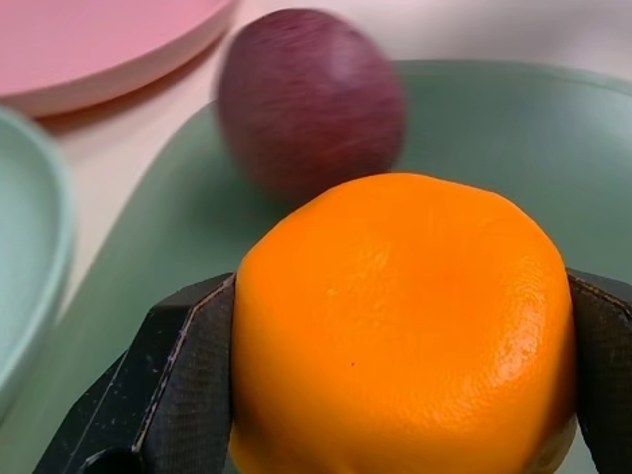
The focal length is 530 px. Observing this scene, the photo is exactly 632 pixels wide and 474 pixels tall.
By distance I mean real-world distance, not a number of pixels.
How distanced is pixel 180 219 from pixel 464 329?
0.130 metres

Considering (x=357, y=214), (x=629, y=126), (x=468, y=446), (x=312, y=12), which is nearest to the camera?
(x=468, y=446)

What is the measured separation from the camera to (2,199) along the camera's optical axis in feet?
0.652

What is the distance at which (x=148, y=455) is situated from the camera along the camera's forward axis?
6.0 cm

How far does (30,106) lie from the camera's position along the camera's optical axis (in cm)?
22.8

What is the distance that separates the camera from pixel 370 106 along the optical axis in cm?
14.6

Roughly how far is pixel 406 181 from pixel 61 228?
128 millimetres

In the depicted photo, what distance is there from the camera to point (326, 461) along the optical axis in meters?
0.073

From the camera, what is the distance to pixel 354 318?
0.264 feet

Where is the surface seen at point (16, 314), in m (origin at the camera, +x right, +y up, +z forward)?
(-0.091, -0.024, 0.166)

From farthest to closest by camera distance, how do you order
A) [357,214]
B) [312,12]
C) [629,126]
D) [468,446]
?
[629,126]
[312,12]
[357,214]
[468,446]

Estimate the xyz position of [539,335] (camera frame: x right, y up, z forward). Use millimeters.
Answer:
(34, -15, 78)

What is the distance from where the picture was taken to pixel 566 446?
84mm

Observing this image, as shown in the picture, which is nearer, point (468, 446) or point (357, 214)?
point (468, 446)

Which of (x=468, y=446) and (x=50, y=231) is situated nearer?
(x=468, y=446)

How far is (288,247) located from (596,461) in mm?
60

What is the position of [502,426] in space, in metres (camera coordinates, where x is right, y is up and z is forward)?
(0.025, -0.026, 0.070)

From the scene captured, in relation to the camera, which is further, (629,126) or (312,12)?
(629,126)

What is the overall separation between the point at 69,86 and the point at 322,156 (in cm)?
13.3

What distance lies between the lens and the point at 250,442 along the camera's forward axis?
0.283 feet

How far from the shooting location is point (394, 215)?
9.6 centimetres

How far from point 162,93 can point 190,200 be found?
80mm

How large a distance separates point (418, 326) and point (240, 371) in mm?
29
